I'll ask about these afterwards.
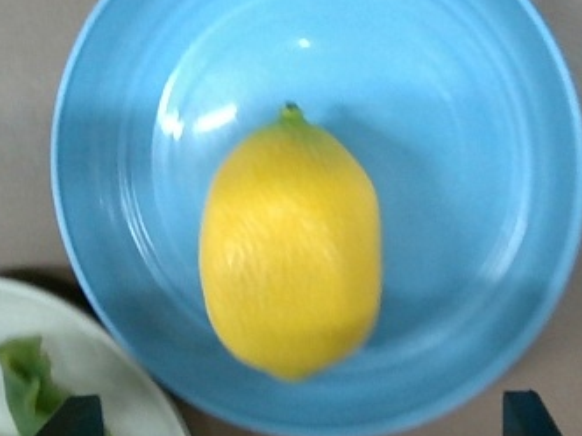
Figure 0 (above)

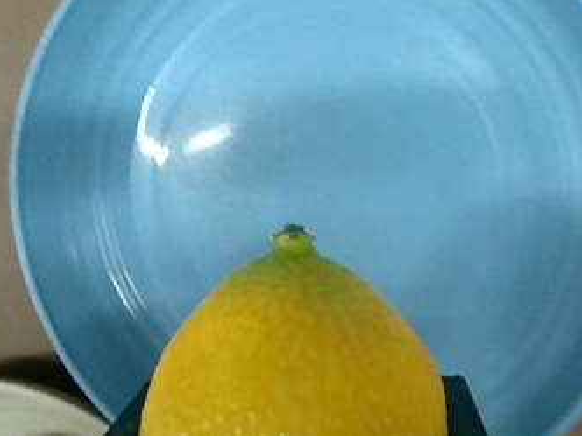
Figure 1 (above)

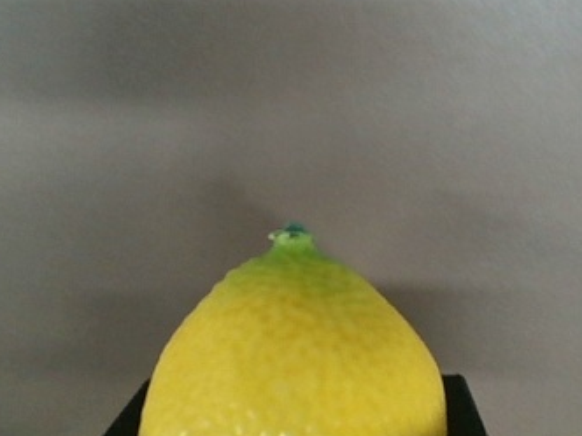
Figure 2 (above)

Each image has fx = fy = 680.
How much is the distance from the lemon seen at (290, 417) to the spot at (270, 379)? 0.8 cm.
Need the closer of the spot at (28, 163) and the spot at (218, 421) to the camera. The spot at (218, 421).
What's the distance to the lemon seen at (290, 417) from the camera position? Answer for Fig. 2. 11.3 cm.
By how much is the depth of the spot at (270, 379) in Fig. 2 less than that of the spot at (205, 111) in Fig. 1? 10.8 cm.
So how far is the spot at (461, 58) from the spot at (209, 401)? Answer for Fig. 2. 10.5 cm.
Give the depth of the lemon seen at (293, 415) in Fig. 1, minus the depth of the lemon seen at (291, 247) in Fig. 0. -9.3 cm.
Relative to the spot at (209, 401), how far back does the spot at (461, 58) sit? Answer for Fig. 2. 5.1 cm.
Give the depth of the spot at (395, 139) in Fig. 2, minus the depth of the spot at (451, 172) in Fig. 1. -2.9 cm.
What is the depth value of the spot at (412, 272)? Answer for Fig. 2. 19.0 cm.
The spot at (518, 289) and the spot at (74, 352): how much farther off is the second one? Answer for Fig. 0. 6.1 cm.
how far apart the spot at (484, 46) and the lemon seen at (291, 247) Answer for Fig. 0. 10.2 cm.
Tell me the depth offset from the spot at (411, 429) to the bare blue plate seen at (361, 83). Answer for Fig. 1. 9.1 cm.
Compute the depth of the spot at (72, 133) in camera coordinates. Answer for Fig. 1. 23.4 cm.
